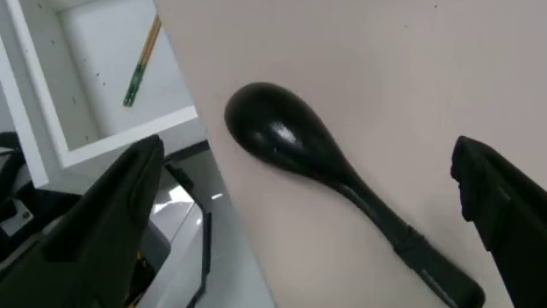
Q: Please tell me the depth of the point at x=234, y=184 as seen from the camera. [cm] Leave out the unit.
A: 20
Q: what depth is the point at x=94, y=58 at
[cm] Leave out the unit.
A: 64
Q: Which of these two is further from the camera: the point at x=18, y=246, the point at x=453, y=236?
A: point at x=18, y=246
Q: Of the point at x=436, y=176 and the point at x=21, y=34, which lies nearer to the camera?
A: point at x=436, y=176
Q: What depth does the camera see the point at x=40, y=228 at (cm)? Leave out the unit.
A: 75
Q: What is the true 3D distance from the point at x=21, y=34 to the point at x=234, y=184 (cm)? Leave out the unit.
A: 47
Q: dist the point at x=40, y=228 to the point at x=453, y=236 (cm)? Leave out the unit.
A: 79
